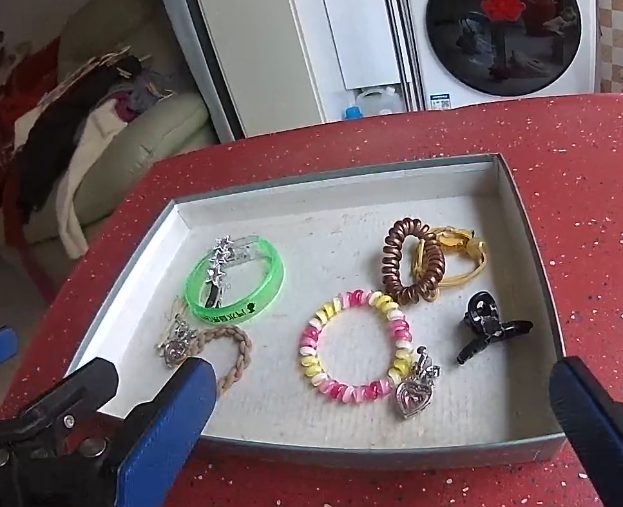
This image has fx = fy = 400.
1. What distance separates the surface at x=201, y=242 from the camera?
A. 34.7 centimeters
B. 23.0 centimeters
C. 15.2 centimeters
A. 34.7 centimeters
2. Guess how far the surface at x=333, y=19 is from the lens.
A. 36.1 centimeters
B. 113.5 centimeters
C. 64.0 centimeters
B. 113.5 centimeters
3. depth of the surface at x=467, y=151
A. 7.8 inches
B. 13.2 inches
B. 13.2 inches
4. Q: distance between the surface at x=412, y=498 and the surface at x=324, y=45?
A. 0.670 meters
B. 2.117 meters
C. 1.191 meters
C. 1.191 meters
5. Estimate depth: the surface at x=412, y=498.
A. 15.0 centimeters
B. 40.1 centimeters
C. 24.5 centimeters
A. 15.0 centimeters
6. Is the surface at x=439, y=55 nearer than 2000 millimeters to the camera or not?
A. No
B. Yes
B. Yes
